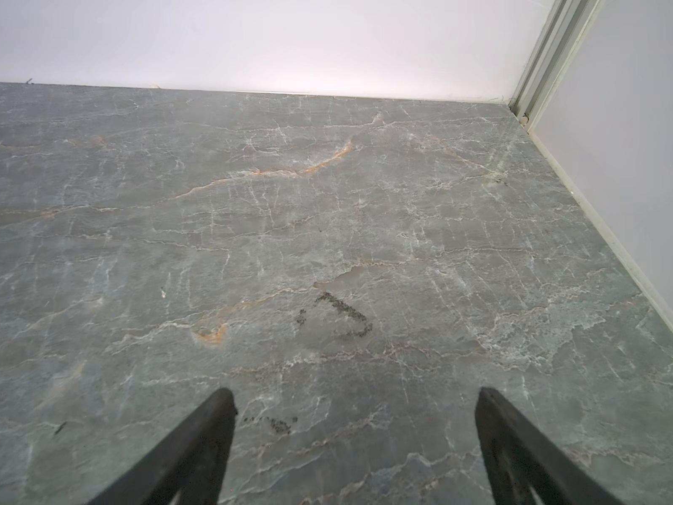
1. How far back from the spot at (127, 401) is the spot at (622, 147) along the optical axis?
8.8 centimetres
2. From the camera's point of view, which is nearer: the spot at (608, 42) or the spot at (96, 489)?
The spot at (96, 489)
3. Distance of the spot at (329, 251) from the lens?
21.9 centimetres
